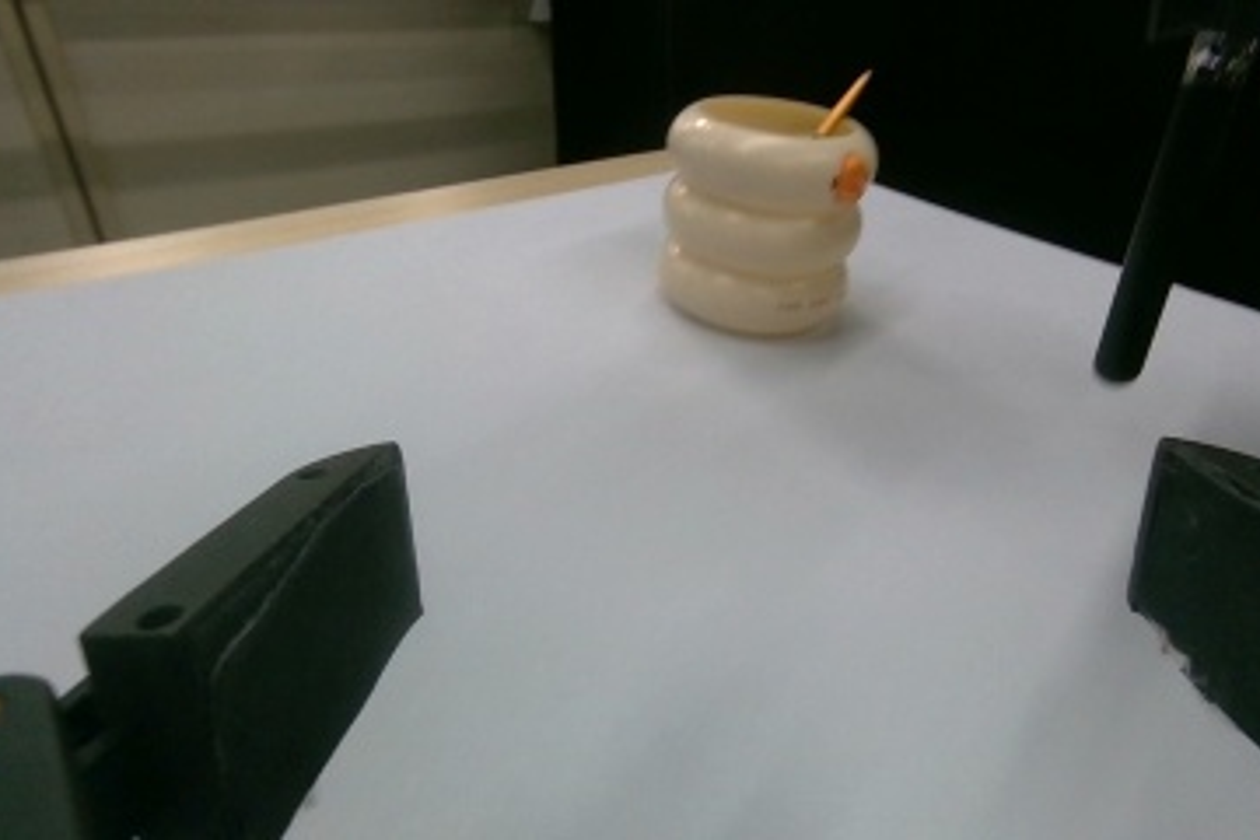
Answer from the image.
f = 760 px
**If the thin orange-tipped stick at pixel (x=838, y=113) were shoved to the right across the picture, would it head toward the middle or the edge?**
the edge

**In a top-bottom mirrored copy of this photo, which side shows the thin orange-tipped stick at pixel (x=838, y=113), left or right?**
right

